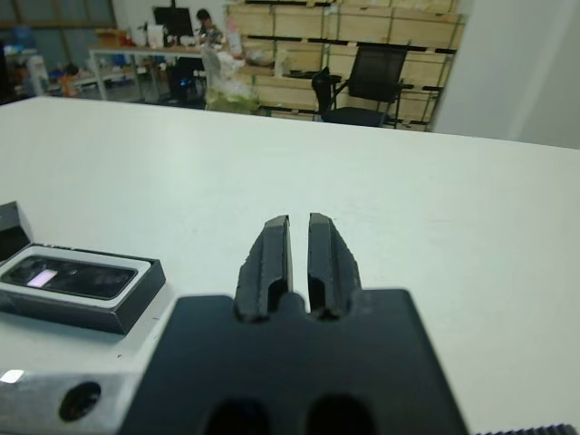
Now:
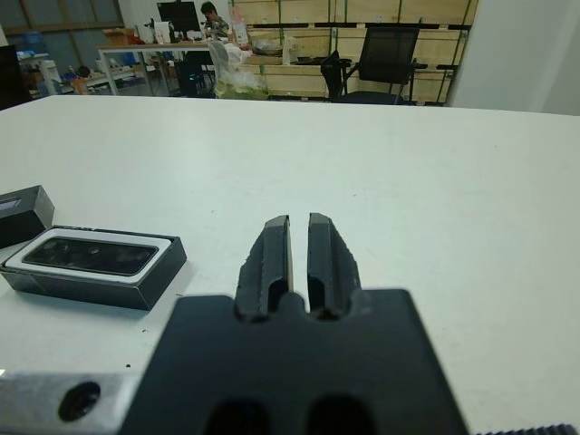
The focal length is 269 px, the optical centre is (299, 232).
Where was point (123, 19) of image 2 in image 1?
[116, 20]
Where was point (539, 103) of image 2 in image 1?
[518, 127]
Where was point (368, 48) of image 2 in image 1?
[358, 66]
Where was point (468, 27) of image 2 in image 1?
[454, 52]
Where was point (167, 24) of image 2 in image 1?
[161, 28]
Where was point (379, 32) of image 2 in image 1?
[369, 51]
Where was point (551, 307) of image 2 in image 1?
[511, 339]
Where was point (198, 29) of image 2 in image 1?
[192, 35]
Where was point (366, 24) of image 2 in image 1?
[357, 43]
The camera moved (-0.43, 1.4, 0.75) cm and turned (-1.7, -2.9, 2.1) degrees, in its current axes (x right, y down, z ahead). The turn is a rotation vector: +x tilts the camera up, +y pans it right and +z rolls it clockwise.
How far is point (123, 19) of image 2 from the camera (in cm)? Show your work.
In image 1: (116, 20)
Lens distortion: too large to triangulate
Estimated depth: about 375.2 cm
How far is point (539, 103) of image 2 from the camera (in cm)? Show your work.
In image 1: (518, 127)
Lens distortion: small
Corrected for the turn = (518, 127) rotated by (1.7, 2.9, -2.1) degrees = (540, 104)
Parallax in x = 540 - 539 = 1 px, too small to triangulate
Estimated depth: about 203.2 cm
